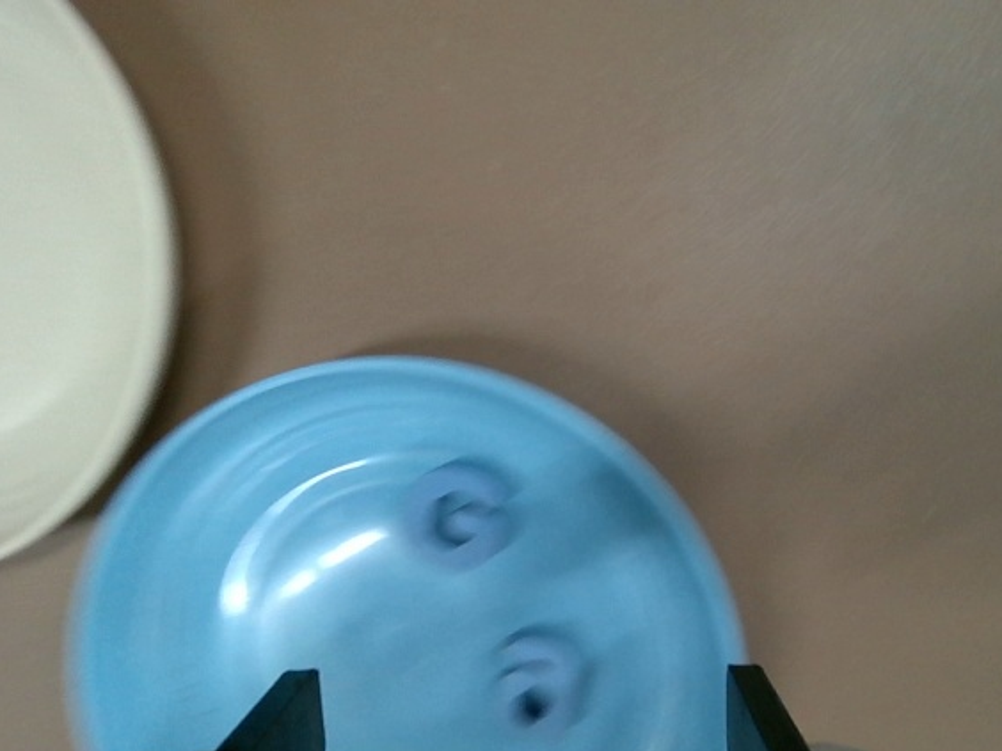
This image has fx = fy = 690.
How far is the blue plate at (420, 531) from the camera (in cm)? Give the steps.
Physical span ≈ 18.9 cm
Opposite edges: (77, 604), (731, 604)
Span in pixels = 731 - 77 = 654 px
Depth = focal length · physical span / span in pixels = 690 · 18.9 / 654 = 19.9 cm
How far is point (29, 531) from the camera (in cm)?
20.1
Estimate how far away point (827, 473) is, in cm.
20.6
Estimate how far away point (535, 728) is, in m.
0.21
